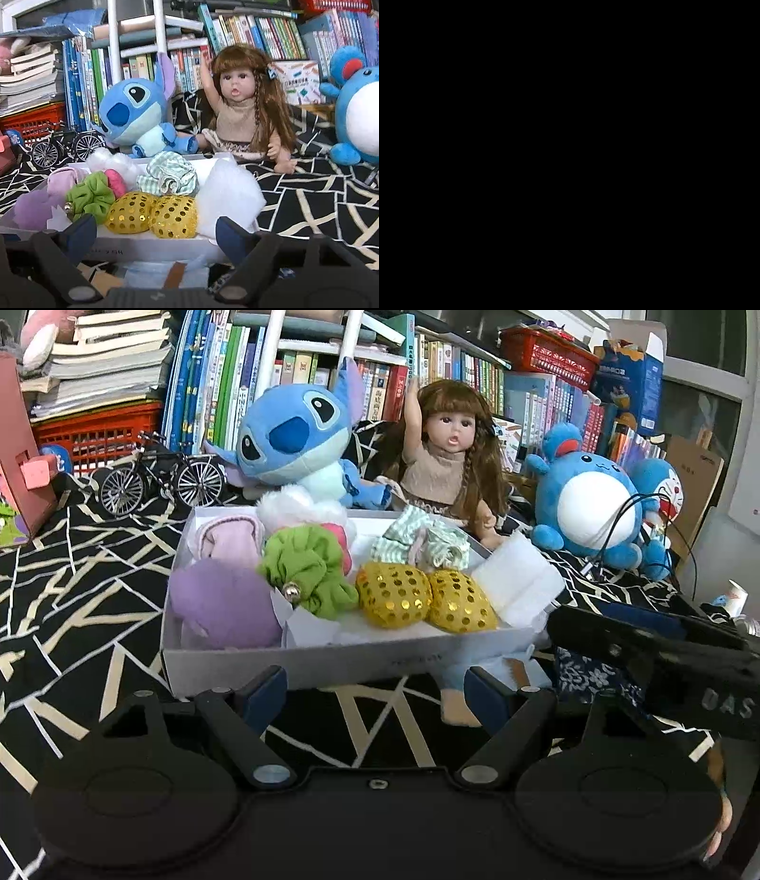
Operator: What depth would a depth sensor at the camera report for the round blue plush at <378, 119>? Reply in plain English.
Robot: 351 millimetres or so.
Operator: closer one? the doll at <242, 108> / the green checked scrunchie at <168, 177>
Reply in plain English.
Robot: The green checked scrunchie sits closer.
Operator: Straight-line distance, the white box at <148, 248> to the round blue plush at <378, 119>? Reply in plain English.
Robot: approx 406 millimetres
